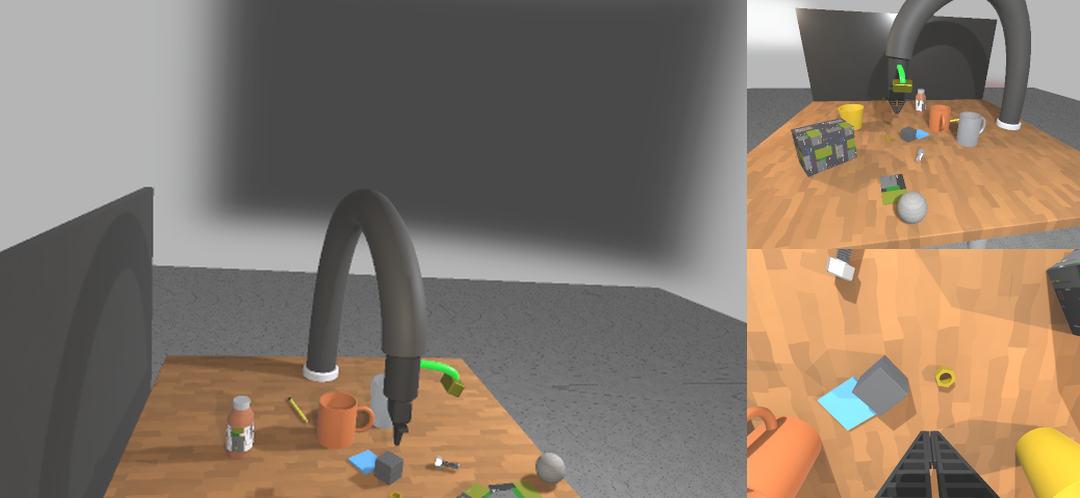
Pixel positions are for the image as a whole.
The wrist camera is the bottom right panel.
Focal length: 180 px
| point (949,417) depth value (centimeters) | 23 |
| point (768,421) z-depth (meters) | 0.19 |
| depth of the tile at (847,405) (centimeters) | 21 |
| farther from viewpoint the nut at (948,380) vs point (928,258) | nut at (948,380) |
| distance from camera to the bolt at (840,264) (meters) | 0.14 |
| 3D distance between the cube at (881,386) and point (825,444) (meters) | 0.14 |
